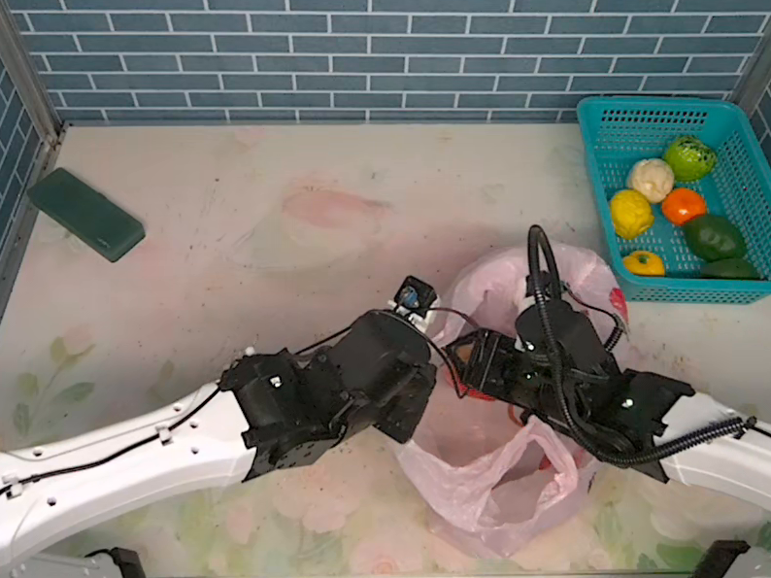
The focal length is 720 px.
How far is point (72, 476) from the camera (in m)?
0.453
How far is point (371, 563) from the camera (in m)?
0.802
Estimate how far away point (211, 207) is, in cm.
112.8
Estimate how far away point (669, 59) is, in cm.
117.9
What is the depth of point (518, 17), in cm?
111.2
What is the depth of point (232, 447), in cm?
50.3
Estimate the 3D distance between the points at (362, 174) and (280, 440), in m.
0.682
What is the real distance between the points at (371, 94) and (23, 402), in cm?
70.3
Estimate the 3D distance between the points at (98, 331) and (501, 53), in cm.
74.7
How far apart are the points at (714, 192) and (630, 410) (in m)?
0.641
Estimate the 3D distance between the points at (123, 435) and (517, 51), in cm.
88.5
